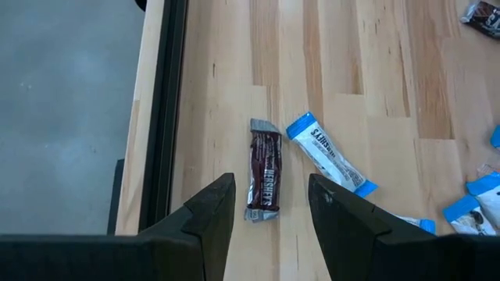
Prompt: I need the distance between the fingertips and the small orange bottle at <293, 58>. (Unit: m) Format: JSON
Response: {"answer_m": null}

